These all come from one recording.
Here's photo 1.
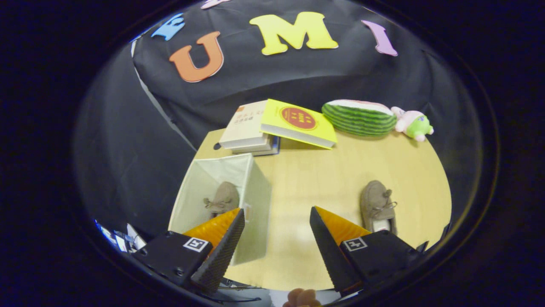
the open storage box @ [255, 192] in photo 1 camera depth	10.7 inches
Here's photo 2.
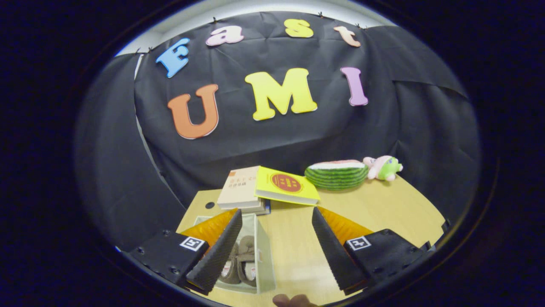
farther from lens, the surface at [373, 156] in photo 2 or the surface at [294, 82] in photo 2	The surface at [373, 156] in photo 2
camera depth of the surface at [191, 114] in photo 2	24.8 inches
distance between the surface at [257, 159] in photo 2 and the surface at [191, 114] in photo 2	18.9 inches
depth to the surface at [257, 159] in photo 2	29.7 inches
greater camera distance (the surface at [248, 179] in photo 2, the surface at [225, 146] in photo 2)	The surface at [225, 146] in photo 2
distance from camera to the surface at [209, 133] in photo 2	26.8 inches
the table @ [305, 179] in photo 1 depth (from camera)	15.5 inches
